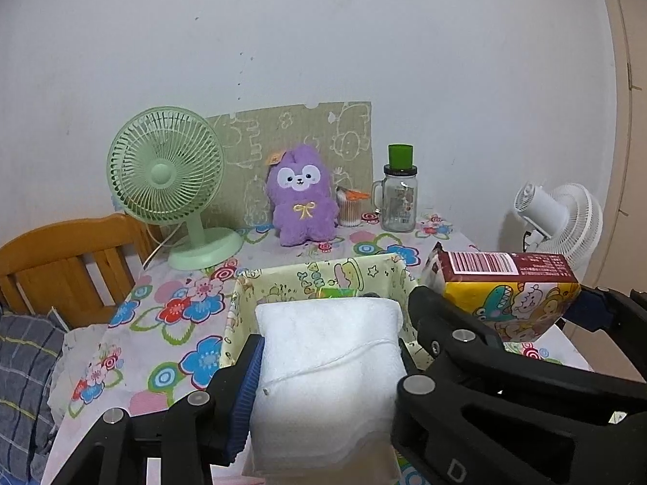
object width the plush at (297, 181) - 12.6 centimeters.
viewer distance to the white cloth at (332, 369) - 9.7 centimeters.
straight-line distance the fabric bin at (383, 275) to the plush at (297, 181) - 32.6 centimeters.
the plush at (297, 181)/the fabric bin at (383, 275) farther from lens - The plush.
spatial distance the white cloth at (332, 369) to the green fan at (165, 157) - 45.8 centimeters.
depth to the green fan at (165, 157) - 41.2 centimeters.
